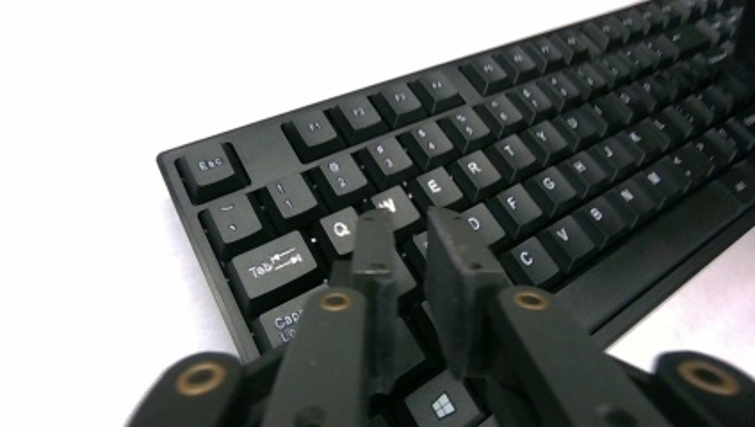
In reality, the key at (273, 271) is 2.5 centimeters wide.
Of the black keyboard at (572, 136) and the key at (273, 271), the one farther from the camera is the black keyboard.
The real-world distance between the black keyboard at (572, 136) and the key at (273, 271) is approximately 13.3 centimeters.
